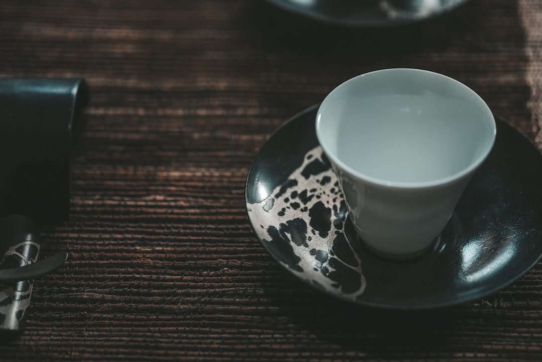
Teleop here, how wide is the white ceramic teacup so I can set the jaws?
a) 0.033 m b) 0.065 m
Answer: b) 0.065 m
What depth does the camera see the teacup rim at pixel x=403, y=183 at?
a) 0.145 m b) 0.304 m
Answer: b) 0.304 m
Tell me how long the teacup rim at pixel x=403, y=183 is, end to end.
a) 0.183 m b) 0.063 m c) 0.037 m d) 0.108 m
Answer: b) 0.063 m
